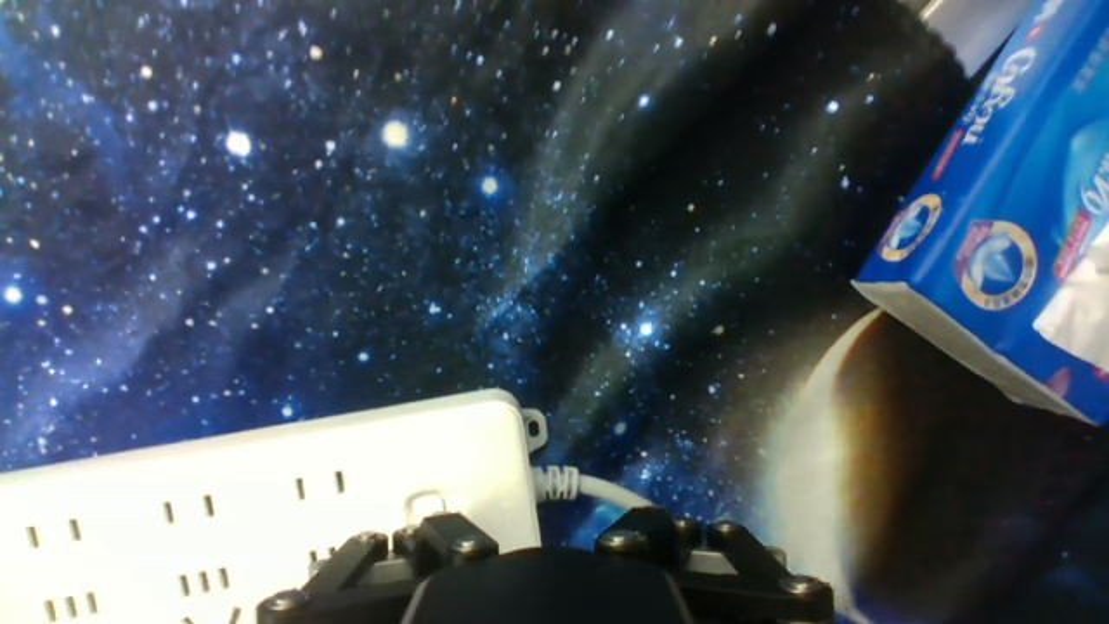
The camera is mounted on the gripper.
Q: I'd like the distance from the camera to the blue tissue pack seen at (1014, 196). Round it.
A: 26 cm
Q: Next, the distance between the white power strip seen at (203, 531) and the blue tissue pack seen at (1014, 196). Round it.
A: 28 cm
